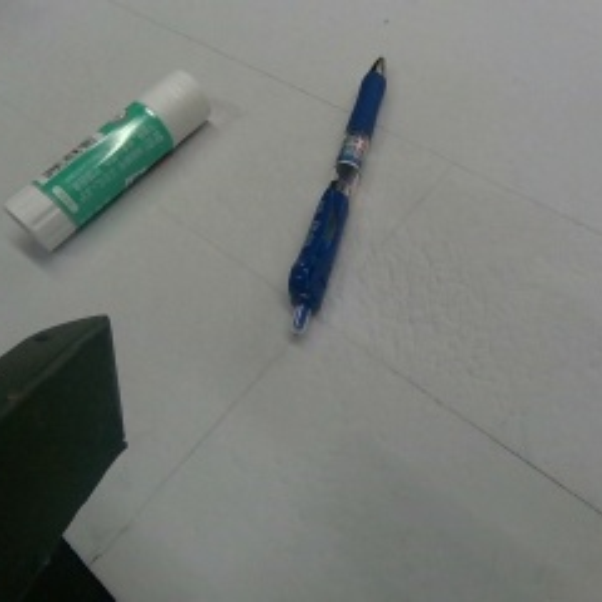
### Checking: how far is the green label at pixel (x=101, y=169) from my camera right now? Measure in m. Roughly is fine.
0.22

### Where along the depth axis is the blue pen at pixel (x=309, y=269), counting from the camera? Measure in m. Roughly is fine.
0.20

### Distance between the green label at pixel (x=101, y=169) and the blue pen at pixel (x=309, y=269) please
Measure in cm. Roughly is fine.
10

